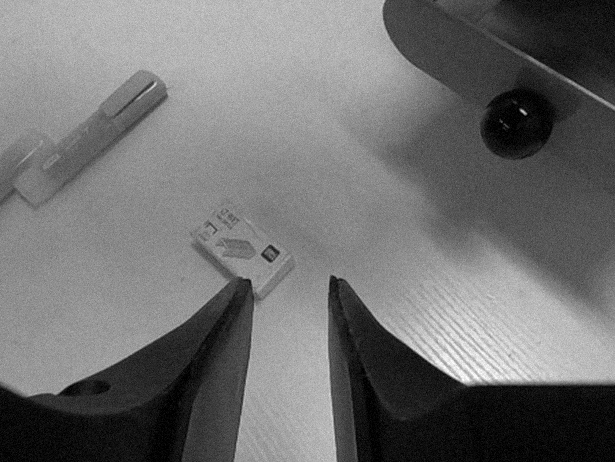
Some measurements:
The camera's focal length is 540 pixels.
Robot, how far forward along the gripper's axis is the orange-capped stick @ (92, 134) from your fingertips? approximately 8 inches
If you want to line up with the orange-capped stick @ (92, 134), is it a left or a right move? left
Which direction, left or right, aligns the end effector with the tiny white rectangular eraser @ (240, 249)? left
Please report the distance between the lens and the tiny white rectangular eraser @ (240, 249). approximately 12 inches
